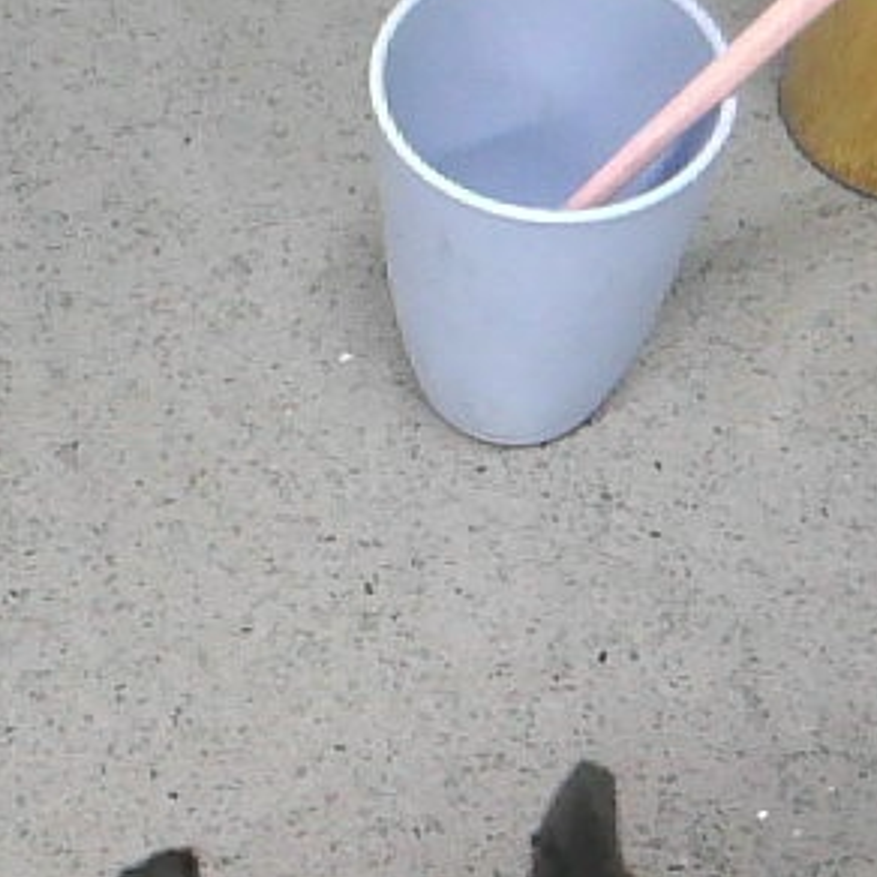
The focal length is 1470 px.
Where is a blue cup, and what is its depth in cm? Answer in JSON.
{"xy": [530, 253], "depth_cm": 30.7}
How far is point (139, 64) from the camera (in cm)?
46.1
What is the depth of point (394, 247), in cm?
34.0
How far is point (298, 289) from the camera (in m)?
0.422
